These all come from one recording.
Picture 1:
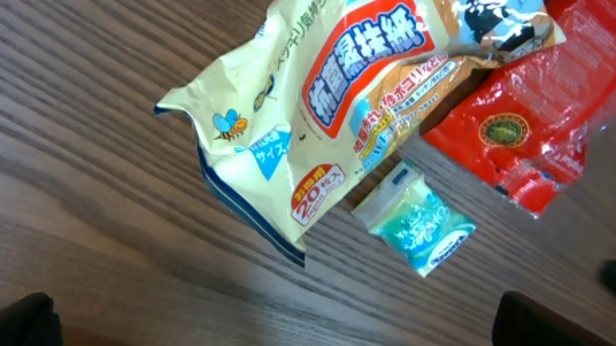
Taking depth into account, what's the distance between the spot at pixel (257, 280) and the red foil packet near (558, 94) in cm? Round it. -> Estimated: 22 centimetres.
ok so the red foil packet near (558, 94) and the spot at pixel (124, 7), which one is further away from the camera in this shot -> It's the red foil packet near (558, 94).
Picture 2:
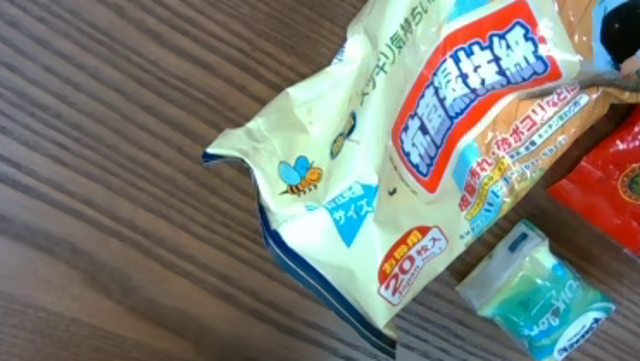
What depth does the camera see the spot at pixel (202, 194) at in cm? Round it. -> Looks like 25 centimetres.
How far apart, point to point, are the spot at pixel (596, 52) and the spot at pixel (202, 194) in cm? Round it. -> About 17 centimetres.
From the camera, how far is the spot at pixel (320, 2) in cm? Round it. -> The camera is 23 centimetres from the spot at pixel (320, 2).
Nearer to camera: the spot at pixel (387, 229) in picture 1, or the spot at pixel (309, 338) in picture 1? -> Should be the spot at pixel (387, 229) in picture 1.
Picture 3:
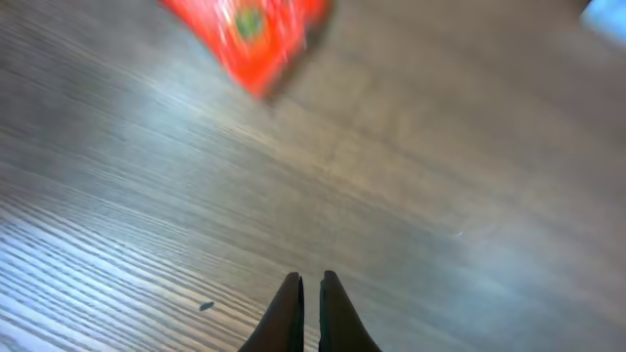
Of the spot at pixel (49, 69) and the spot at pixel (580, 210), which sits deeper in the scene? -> The spot at pixel (580, 210) is deeper.
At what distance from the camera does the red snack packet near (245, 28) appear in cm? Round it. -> I'd estimate 26 centimetres.
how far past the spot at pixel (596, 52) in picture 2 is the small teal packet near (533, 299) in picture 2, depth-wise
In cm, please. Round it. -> My estimate is 5 centimetres.
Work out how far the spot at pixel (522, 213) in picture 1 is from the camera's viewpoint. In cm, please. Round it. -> Maybe 35 centimetres.
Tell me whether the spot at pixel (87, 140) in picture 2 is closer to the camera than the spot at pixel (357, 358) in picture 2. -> Yes.
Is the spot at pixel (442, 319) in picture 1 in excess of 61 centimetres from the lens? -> No.
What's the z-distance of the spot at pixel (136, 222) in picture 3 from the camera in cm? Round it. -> 27 centimetres, roughly.
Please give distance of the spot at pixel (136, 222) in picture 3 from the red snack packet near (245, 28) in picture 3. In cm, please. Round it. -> Estimated: 18 centimetres.
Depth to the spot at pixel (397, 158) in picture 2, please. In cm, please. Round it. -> 22 centimetres or so.
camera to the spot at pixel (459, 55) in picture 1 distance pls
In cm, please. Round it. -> Depth: 24 centimetres.
